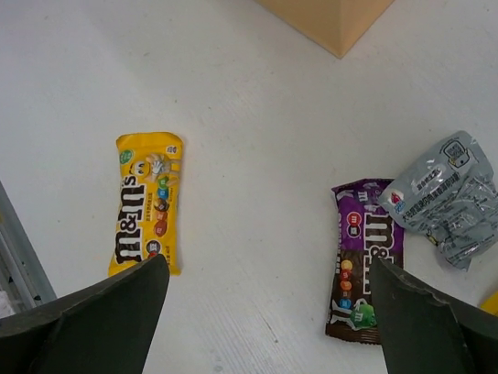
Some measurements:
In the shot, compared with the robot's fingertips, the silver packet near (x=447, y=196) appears higher.
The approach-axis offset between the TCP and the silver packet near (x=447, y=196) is 0.113 meters.
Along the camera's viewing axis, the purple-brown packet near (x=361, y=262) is 0.281 meters out.
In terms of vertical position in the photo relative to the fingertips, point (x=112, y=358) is further down.
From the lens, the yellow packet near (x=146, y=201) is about 0.318 meters away.
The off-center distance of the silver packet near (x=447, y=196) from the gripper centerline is 0.134 meters to the right.
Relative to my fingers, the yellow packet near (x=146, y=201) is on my left.
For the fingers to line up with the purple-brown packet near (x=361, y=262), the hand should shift 0.067 meters to the right.
